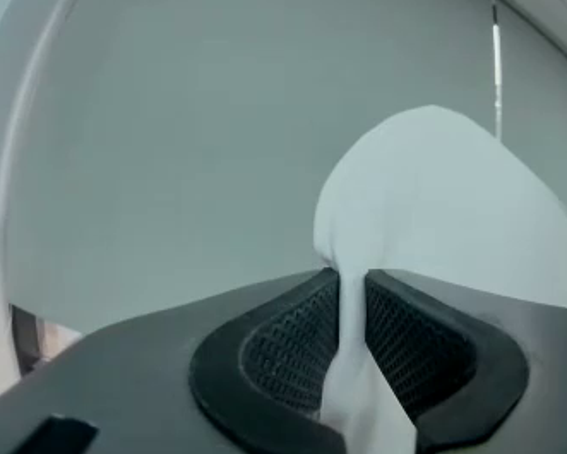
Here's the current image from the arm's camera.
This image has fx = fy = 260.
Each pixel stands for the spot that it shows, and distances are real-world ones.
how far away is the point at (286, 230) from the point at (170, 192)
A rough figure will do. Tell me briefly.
About 0.32 metres, straight-line.

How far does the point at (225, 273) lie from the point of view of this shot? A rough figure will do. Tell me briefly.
About 0.73 metres from the camera.

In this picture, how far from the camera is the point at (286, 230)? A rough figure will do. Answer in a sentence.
The camera is 0.74 metres from the point at (286, 230).

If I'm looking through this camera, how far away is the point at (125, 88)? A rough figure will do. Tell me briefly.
Close to 0.60 metres.

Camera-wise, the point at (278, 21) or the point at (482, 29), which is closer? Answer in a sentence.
That would be the point at (278, 21).

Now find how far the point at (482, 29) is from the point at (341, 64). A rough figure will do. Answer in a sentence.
The distance is about 0.81 metres.

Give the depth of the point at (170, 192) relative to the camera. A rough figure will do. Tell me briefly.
Looks like 0.67 metres.

